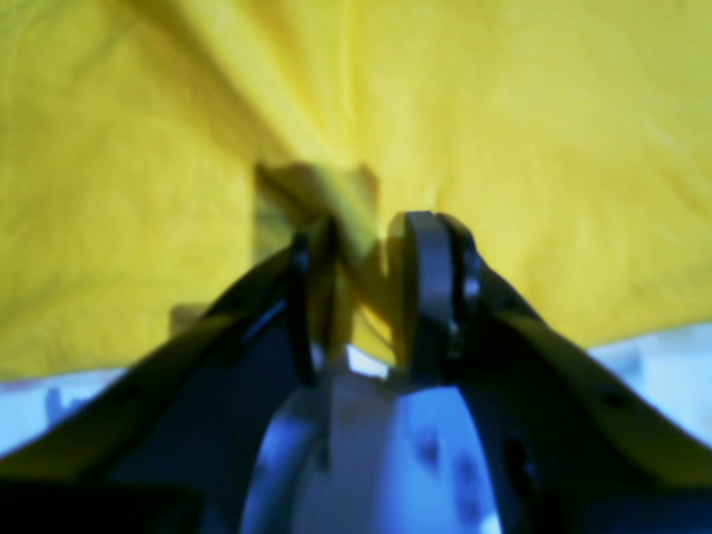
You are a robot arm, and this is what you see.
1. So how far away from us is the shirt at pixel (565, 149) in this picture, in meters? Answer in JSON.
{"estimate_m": 0.118}
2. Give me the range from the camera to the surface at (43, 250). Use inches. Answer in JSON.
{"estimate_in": 5.3}
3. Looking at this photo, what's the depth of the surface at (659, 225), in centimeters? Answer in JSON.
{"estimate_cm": 11.1}
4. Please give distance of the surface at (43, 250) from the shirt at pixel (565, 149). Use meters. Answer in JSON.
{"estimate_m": 0.166}
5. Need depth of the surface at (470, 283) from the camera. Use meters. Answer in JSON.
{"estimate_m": 0.087}
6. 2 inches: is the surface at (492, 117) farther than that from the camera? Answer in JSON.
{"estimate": true}
